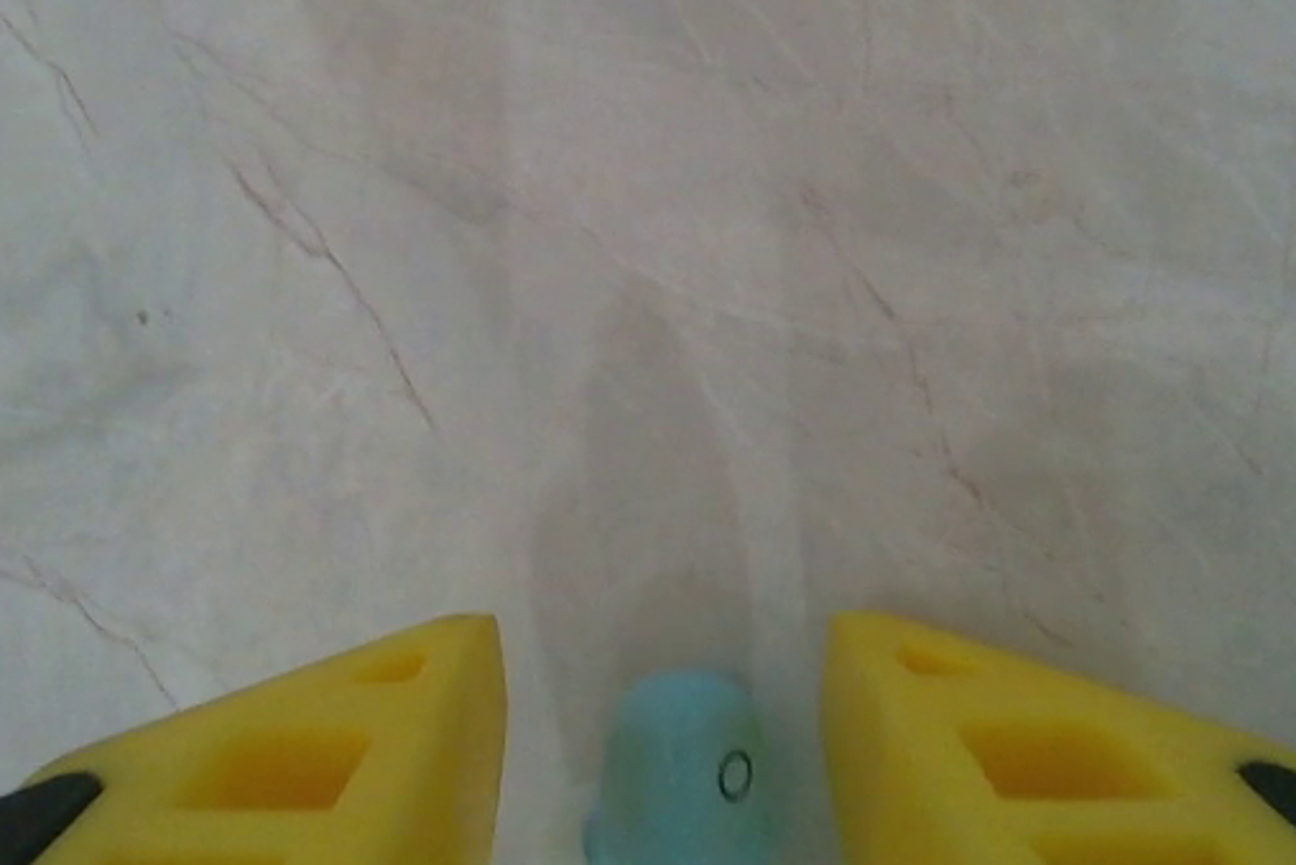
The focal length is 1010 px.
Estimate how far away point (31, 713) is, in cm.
13.8
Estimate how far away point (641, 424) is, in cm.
10.9
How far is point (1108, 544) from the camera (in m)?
0.089
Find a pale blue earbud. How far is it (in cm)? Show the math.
Position in the image: (687, 807)
Edges: (600, 783), (774, 783)
Apparent span = 774 - 600 = 174 px
Real span: about 1.6 cm
Distance from the camera = focal length * real span / apparent span = 1010 * 1.6 / 174 = 9.3 cm
